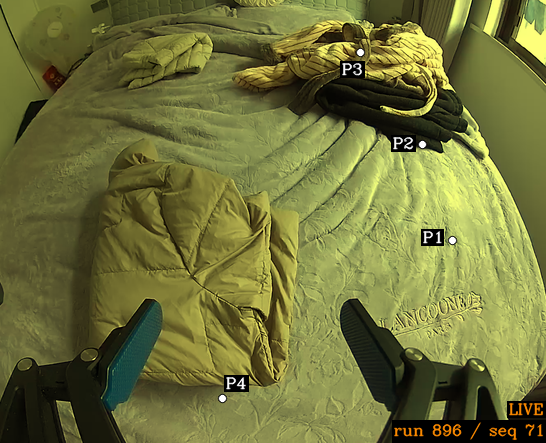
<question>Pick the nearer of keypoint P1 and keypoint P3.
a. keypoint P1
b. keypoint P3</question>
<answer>a</answer>
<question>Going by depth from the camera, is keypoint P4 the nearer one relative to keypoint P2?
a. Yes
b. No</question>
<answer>a</answer>
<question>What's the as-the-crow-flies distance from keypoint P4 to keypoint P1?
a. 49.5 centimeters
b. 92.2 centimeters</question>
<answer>a</answer>
